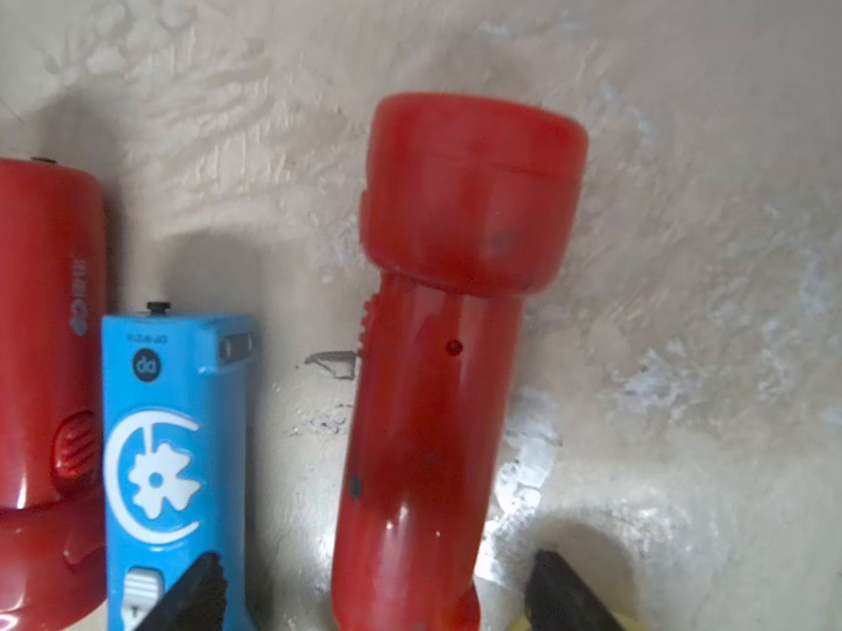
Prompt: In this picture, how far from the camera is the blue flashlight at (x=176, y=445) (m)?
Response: It's 0.123 meters away.

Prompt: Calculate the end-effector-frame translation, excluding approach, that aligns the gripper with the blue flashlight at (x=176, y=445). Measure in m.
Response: Go 0.053 meters left and 0.005 meters up.

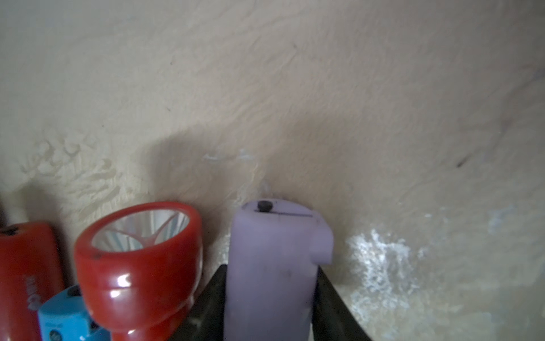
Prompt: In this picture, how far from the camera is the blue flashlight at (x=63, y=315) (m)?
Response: It's 0.100 meters away.

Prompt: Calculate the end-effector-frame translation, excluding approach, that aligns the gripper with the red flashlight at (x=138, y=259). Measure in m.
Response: Go 0.045 meters left and 0.033 meters up.

